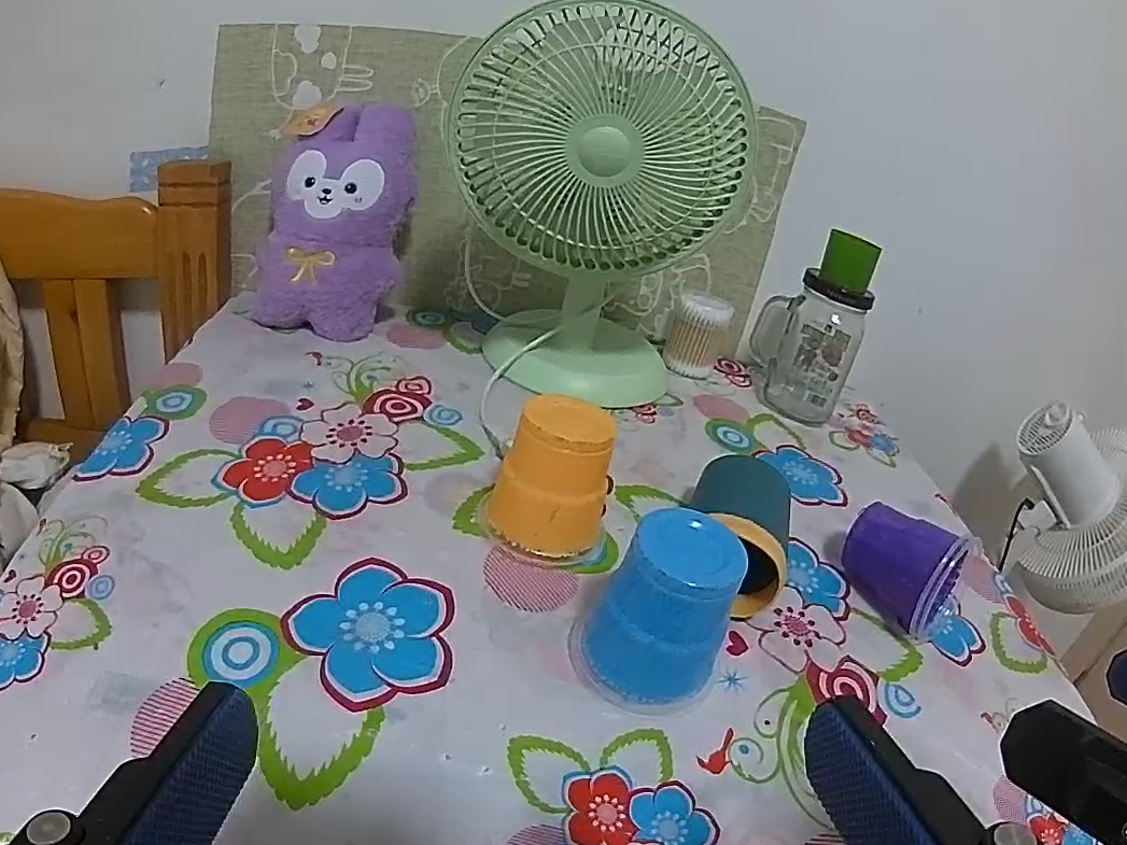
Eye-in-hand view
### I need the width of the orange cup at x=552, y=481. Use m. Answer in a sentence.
The span of the orange cup at x=552, y=481 from edge to edge is 0.060m.

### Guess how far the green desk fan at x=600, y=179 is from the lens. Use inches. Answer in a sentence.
Along the camera's viewing axis, the green desk fan at x=600, y=179 is 16.0in out.

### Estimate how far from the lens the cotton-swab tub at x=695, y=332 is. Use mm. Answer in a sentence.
Measured from the camera, the cotton-swab tub at x=695, y=332 is 623mm away.

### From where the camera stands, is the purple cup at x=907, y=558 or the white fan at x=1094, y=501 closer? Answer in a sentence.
Comparing the purple cup at x=907, y=558 with the white fan at x=1094, y=501, the nearer to the camera is the purple cup.

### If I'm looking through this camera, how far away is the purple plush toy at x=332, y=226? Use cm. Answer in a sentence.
Looking through the camera, the purple plush toy at x=332, y=226 is about 52.3cm away.

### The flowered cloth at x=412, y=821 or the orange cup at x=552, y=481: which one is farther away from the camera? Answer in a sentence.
When the flowered cloth at x=412, y=821 and the orange cup at x=552, y=481 are compared by camera distance, the farther is the orange cup.

